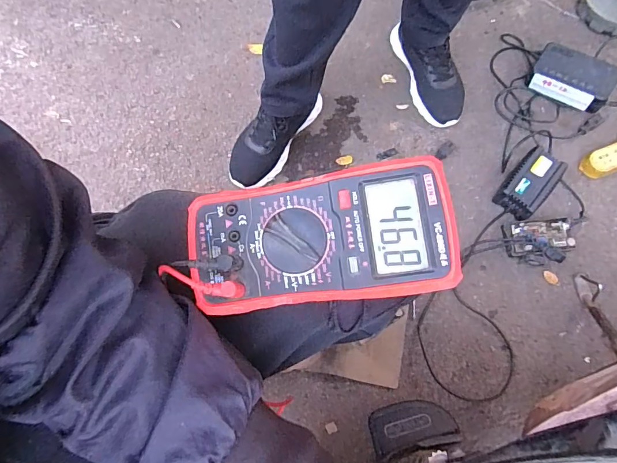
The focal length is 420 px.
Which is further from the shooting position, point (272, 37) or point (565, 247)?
point (565, 247)

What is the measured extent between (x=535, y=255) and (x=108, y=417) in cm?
80.2

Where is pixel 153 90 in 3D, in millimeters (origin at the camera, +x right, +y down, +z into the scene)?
(-356, -322, 956)

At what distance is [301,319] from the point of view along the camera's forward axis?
13.09 inches

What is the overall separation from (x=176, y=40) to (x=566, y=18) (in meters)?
0.939

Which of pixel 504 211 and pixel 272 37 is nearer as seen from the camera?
pixel 272 37

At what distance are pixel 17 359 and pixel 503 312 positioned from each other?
805mm

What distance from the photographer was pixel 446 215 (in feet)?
0.902

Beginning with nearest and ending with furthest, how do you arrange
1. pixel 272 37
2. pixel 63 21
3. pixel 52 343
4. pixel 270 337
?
pixel 52 343 → pixel 270 337 → pixel 272 37 → pixel 63 21

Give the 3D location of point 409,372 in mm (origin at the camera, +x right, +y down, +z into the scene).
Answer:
(189, 264, 782)

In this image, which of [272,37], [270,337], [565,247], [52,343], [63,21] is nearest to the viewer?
[52,343]

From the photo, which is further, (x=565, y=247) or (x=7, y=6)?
(x=7, y=6)

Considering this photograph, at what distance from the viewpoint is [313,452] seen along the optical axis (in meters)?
0.278

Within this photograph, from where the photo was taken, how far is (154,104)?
949 mm

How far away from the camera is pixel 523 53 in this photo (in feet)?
3.161

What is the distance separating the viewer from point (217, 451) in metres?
0.247

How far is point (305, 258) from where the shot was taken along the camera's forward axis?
0.935 ft

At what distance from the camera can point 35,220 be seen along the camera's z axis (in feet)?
0.747

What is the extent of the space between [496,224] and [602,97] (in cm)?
35.3

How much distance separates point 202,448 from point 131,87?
0.915 metres

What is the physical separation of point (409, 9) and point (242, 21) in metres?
0.403

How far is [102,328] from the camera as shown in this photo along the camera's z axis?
254mm

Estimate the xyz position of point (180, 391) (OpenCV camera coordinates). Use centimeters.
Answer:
(-7.8, 9.7, 25.3)
